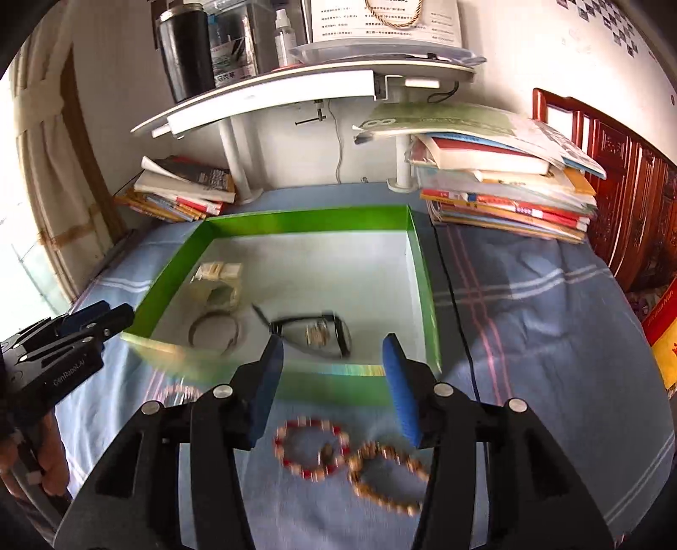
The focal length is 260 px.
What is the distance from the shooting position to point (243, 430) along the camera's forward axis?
59 millimetres

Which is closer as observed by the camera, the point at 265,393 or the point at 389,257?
the point at 265,393

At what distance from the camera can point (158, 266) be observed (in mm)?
376

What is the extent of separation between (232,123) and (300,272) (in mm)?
382

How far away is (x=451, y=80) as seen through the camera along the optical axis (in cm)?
19.5

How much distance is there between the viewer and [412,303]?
26.4 centimetres

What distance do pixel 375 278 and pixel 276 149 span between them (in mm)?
398

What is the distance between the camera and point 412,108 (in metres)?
0.312

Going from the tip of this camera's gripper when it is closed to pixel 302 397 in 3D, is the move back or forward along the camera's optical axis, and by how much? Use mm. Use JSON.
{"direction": "forward", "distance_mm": 60}

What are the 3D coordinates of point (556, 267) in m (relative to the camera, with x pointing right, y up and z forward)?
(0.286, 0.011, 0.246)

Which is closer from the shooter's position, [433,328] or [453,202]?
[433,328]

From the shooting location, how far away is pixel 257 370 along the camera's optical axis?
0.278 feet

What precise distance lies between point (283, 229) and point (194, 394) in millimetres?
219

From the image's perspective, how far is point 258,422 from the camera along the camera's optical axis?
68 mm

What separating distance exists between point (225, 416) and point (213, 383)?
169 mm

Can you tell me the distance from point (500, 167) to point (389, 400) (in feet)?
0.957

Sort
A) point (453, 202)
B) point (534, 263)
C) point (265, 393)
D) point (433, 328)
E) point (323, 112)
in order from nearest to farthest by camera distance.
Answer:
point (265, 393) < point (433, 328) < point (534, 263) < point (453, 202) < point (323, 112)

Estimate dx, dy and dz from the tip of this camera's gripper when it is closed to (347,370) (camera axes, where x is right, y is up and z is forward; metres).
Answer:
(0.007, -0.020, 0.017)

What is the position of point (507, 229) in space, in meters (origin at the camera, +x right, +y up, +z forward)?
(0.254, 0.068, 0.319)

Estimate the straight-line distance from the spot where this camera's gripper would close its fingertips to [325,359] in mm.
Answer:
107

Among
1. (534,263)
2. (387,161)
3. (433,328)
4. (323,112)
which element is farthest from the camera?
(387,161)

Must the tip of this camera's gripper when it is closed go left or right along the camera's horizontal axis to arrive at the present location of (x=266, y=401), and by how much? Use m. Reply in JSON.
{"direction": "left", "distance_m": 0.024}

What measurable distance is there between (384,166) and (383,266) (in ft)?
1.017

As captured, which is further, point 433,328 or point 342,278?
point 342,278

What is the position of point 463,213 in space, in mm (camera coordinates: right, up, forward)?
(187, 90, 338)

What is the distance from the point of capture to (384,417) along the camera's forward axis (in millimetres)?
184

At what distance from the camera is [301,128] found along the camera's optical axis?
1.582 feet
